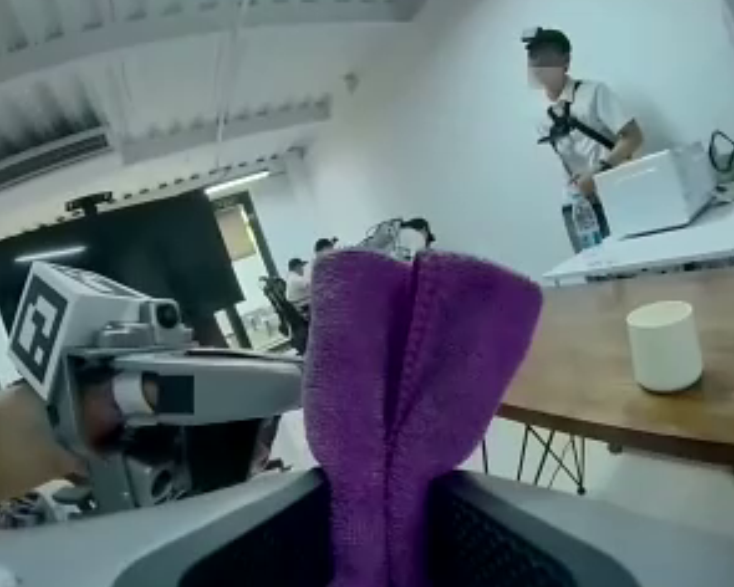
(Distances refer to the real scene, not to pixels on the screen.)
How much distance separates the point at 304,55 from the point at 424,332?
391.7 cm

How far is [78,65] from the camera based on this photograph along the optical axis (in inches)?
75.56

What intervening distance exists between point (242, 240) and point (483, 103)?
3689 millimetres

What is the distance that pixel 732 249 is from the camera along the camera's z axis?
2.179 ft

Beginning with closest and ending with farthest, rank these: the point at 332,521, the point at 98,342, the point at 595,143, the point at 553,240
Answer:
1. the point at 332,521
2. the point at 98,342
3. the point at 595,143
4. the point at 553,240

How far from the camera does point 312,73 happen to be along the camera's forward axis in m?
3.597

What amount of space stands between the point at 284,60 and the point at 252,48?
446 millimetres

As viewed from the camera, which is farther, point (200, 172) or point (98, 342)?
point (200, 172)

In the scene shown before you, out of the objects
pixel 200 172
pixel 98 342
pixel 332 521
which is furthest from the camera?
pixel 200 172

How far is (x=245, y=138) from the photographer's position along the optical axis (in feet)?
14.009

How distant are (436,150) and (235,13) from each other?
6.426 feet

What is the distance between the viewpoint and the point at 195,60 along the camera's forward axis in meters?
2.698

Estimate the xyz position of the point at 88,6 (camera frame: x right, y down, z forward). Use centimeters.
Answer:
(-170.7, -171.7, 165.1)

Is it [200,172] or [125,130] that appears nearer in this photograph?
[125,130]

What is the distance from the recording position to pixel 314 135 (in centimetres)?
501.9

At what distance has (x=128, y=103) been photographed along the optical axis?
284.3 centimetres

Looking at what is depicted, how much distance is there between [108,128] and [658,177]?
12.525 ft

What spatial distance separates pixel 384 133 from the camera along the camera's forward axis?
3.742 metres

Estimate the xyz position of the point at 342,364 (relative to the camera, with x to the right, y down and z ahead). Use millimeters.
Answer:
(-7, 19, 102)

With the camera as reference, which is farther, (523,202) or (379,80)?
(379,80)

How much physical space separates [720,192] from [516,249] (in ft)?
5.462

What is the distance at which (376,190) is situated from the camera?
13.825 ft

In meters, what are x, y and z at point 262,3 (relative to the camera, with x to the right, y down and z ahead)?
(-0.794, -2.122, 2.324)
